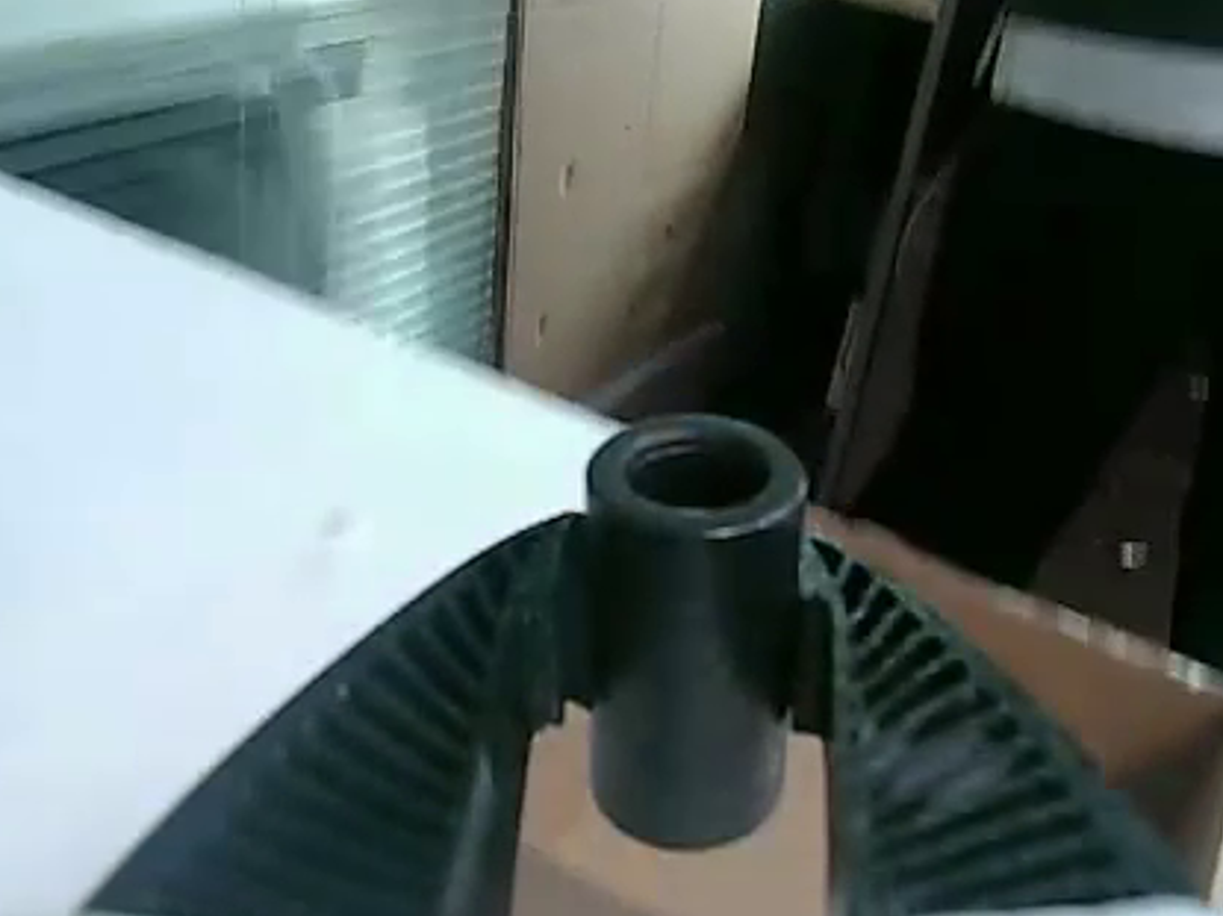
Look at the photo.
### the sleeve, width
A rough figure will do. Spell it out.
twenty millimetres

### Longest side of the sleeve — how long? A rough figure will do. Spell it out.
forty-three millimetres

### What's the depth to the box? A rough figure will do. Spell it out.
three hundred sixty-six millimetres

